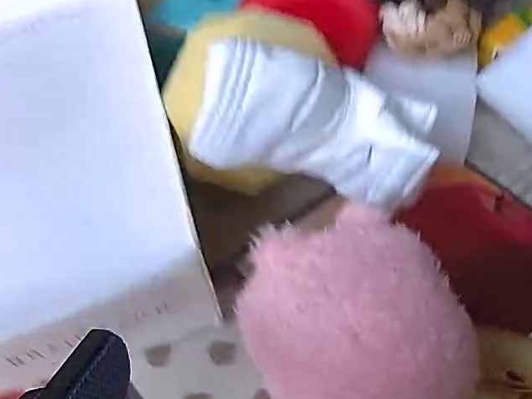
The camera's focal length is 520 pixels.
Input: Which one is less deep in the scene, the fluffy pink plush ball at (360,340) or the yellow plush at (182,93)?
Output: The fluffy pink plush ball is nearer.
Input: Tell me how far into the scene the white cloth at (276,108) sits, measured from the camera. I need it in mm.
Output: 157 millimetres, roughly.
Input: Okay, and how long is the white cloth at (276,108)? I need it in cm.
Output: 7.9 centimetres end to end.
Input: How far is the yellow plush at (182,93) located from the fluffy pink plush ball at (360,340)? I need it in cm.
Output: Straight line: 11.0 centimetres.
